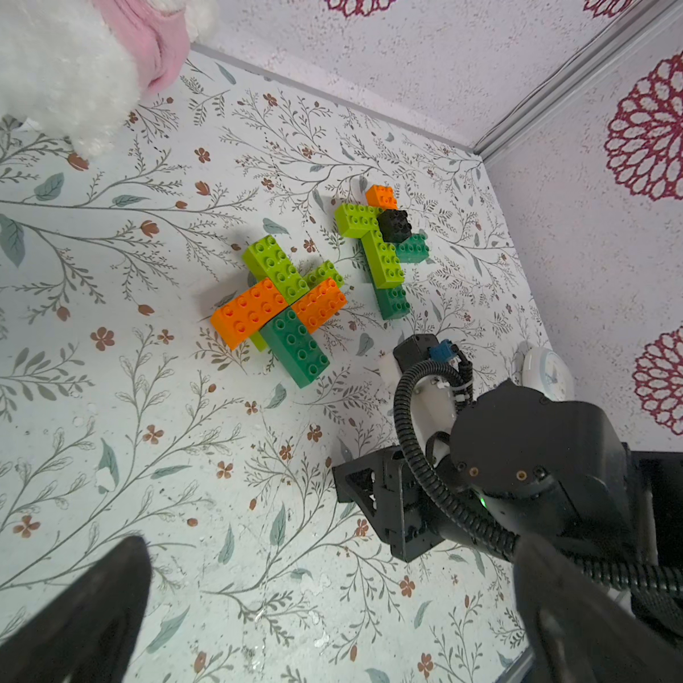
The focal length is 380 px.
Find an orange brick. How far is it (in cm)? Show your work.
Position in the image: (245, 314)
Opposite edges: (219, 334), (277, 290)
Span in pixels = sqrt((277 - 219)**2 + (334 - 290)**2) = 73 px
Real span ~ 6.5 cm
Distance from the camera = focal length * real span / span in pixels = 380 * 6.5 / 73 = 33.8 cm
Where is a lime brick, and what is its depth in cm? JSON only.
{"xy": [267, 262], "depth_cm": 35.8}
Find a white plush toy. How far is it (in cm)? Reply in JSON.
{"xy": [58, 65], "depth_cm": 24.9}
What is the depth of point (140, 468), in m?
0.283
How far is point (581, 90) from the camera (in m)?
0.694
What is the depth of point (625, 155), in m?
0.654
